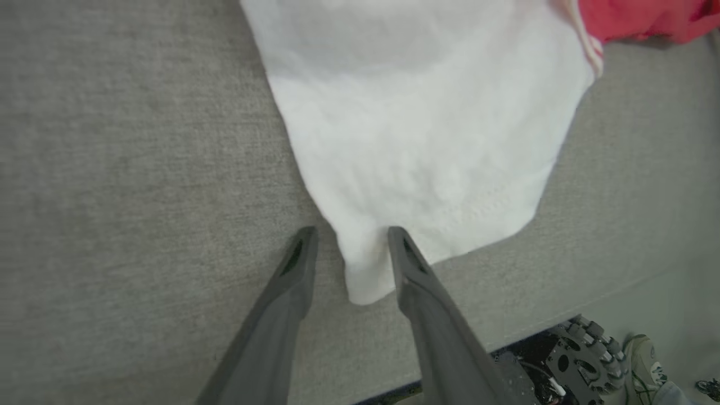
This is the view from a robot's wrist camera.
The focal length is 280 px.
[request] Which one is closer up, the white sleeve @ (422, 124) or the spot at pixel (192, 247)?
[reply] The spot at pixel (192, 247).
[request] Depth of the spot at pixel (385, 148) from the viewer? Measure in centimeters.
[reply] 10.1 centimeters.
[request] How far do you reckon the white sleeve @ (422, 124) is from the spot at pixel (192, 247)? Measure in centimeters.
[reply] 9.0 centimeters.
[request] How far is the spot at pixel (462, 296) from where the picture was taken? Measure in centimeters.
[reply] 13.1 centimeters.
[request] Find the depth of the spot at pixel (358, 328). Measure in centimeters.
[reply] 11.4 centimeters.
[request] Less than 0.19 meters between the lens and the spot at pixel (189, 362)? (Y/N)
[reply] Y.
